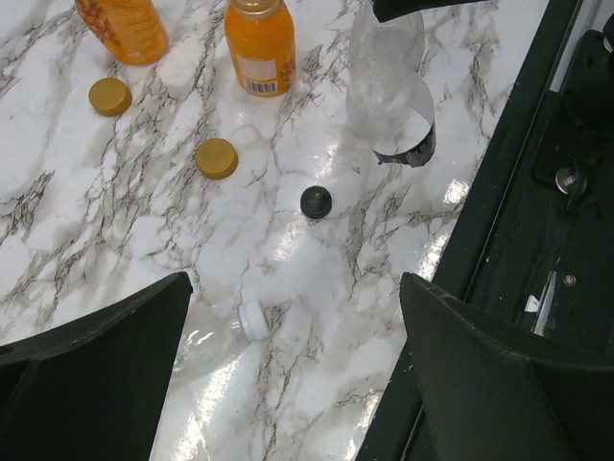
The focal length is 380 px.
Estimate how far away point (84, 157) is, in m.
0.37
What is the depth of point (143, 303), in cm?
11.0
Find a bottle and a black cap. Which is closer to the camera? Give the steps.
Bottle: at (259, 26), depth: about 31.0 cm
Black cap: at (317, 201), depth: about 35.1 cm
Comparison: 31.0 < 35.1
Answer: bottle
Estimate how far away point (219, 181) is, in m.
0.37
